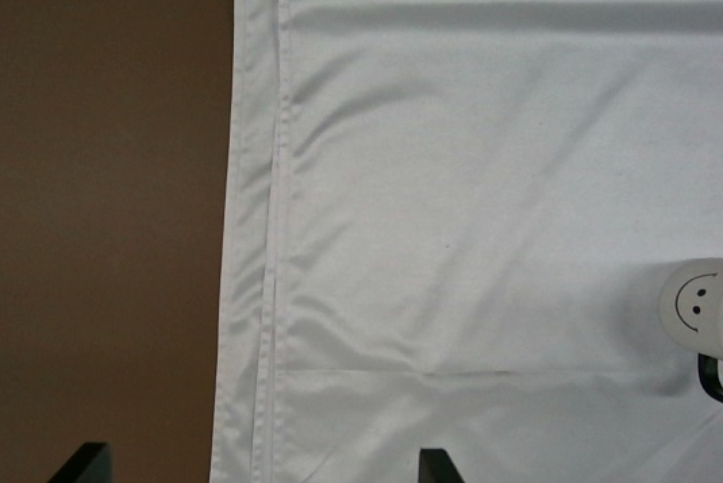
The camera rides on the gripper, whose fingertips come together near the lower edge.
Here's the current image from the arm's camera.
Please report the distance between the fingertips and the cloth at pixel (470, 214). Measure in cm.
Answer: 38.8 centimeters
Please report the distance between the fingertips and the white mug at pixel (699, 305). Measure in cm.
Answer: 42.2 centimeters
